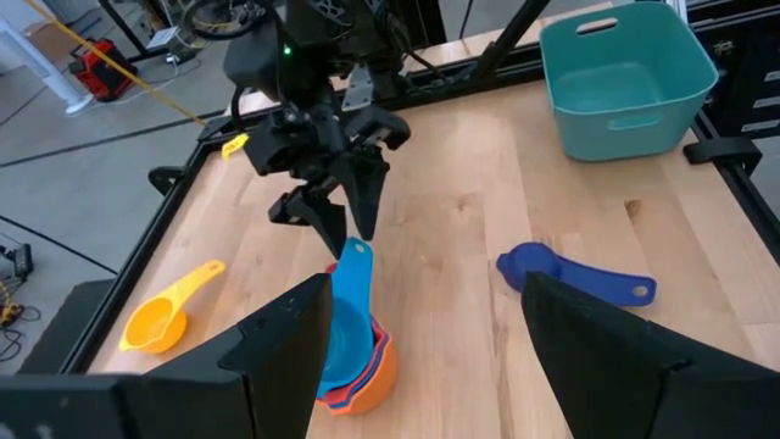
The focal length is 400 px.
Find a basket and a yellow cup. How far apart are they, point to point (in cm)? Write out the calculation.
Basket: pixel (629, 68), depth ≈ 50.9 cm
Yellow cup: pixel (155, 327), depth ≈ 46.6 cm
Offset in the image plane ≈ 67.4 cm
Depth offset = 50.9 - 46.6 = 4.3 cm
Total distance = √(offset in the image plane² + depth offset²) = √(67.4² + 4.3²) = 67.5 cm
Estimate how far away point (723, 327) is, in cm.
30.2
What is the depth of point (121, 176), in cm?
264.7
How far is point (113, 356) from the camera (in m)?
0.479
